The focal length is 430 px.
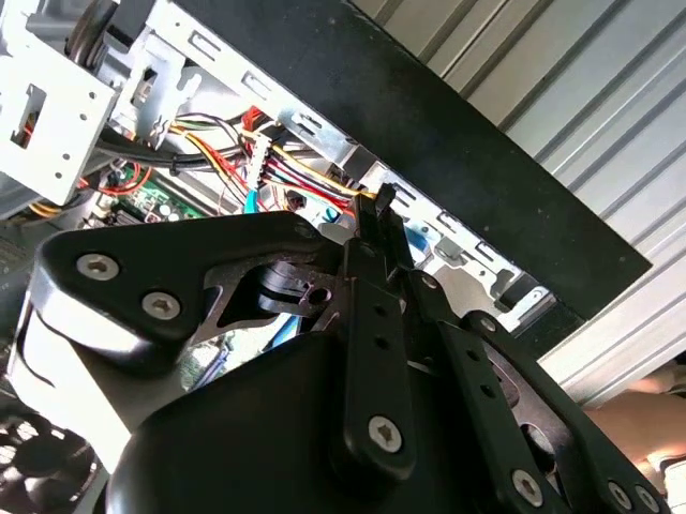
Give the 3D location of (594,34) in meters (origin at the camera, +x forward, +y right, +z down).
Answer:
(0.291, 0.176, -0.153)

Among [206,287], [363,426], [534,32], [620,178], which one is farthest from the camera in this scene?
[620,178]

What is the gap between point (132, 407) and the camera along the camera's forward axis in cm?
6.6

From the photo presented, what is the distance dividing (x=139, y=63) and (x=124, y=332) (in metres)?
0.242

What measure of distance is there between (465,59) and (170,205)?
25.0cm

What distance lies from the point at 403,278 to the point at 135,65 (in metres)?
0.225

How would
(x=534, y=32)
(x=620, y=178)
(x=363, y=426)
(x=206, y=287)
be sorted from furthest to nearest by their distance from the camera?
(x=620, y=178)
(x=534, y=32)
(x=206, y=287)
(x=363, y=426)

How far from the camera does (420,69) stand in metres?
0.145

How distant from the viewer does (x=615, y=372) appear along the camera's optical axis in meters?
0.425

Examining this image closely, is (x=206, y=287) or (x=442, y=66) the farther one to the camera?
(x=442, y=66)

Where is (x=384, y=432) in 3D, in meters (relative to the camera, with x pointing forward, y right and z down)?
(0.066, 0.007, 0.028)

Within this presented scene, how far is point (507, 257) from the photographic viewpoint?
6.96 inches

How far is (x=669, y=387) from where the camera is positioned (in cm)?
46.9

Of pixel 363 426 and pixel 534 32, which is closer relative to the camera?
pixel 363 426

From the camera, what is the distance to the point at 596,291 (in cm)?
18.2

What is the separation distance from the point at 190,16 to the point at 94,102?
54mm

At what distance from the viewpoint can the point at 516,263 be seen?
0.178 m

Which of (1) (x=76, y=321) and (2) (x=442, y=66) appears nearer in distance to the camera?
(1) (x=76, y=321)

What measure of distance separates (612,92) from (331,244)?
29.4 cm

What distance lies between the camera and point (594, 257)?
17.5 cm

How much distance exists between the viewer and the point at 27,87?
16.3cm

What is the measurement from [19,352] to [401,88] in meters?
0.131

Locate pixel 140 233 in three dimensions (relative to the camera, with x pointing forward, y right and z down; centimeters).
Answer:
(8.4, -4.0, -0.4)
